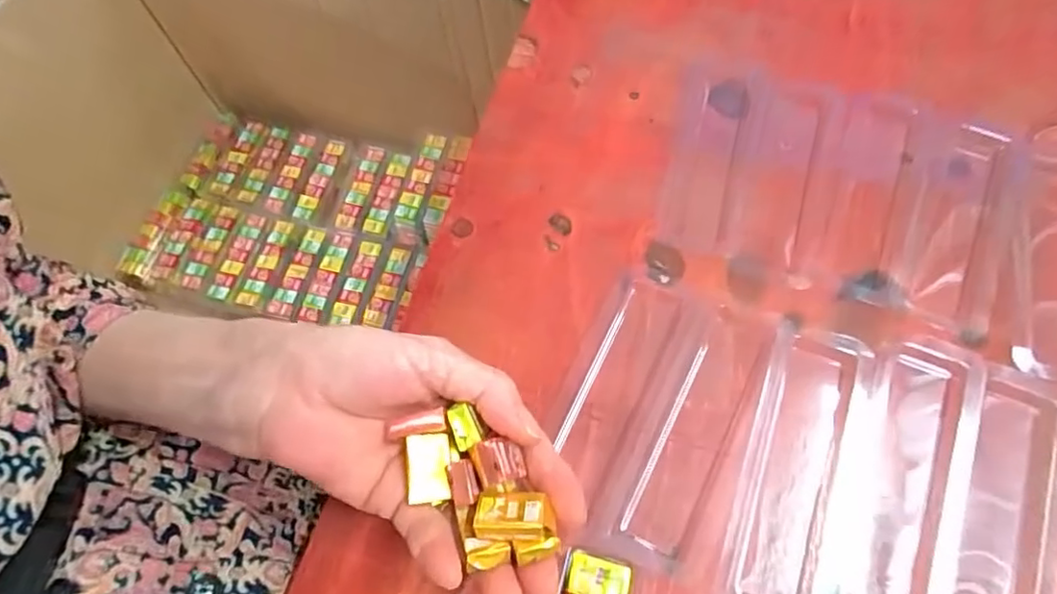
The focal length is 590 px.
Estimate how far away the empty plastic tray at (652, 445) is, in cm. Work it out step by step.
Opposite edges: (699, 298), (589, 550)
Real size ~ 13.4 cm
Size in the image = sqrt((699 - 589)**2 + (550 - 298)**2) = 275 px
Distance = focal length * real size / size in the image = 590 * 13.4 / 275 = 28.7 cm
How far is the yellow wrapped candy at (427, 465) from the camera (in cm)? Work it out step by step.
Opposite edges: (427, 434), (430, 505)
Real size ~ 2.8 cm
Size in the image = sqrt((430 - 427)**2 + (505 - 434)**2) = 71 px
Distance = focal length * real size / size in the image = 590 * 2.8 / 71 = 23.3 cm
